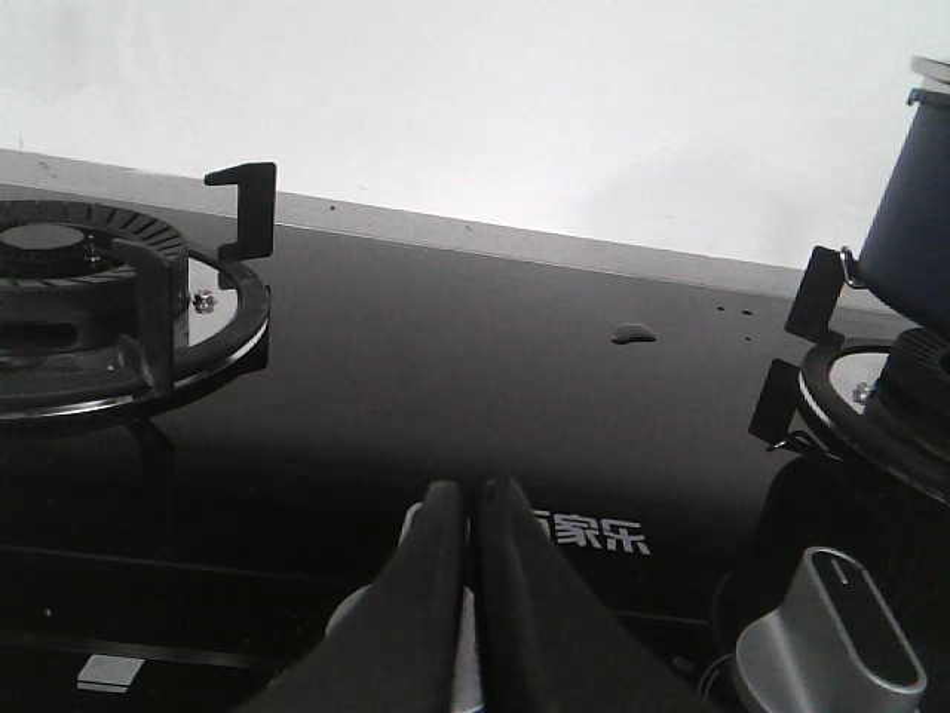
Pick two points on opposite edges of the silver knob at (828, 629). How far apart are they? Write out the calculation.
True size ≈ 3.8 cm
Edges: (742, 629), (903, 629)
Size in pixels = 903 - 742 = 161 px
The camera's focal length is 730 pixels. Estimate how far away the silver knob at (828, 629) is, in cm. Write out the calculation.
Depth = focal length * true size / size in pixels = 730 * 3.8 / 161 = 17.2 cm
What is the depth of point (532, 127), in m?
0.54
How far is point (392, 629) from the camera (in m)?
0.07
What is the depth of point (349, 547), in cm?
21.9
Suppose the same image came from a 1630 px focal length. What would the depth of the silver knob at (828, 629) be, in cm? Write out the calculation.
Depth = focal length * true size / size in pixels = 1630 * 3.8 / 161 = 38.5 cm
